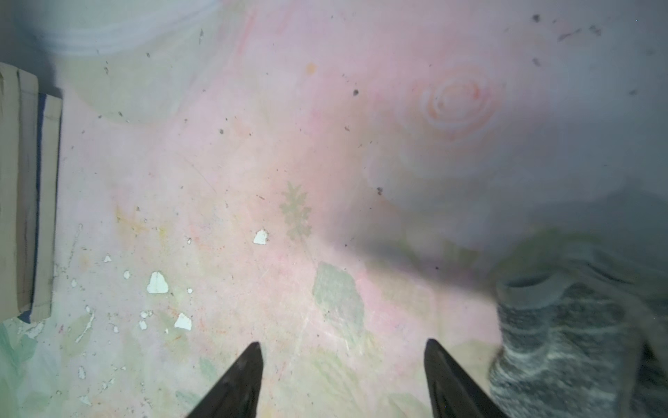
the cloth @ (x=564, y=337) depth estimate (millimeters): 121
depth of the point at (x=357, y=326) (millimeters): 149
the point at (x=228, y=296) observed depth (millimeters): 169
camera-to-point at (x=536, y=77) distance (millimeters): 119
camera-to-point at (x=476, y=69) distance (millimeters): 125
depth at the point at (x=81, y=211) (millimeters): 199
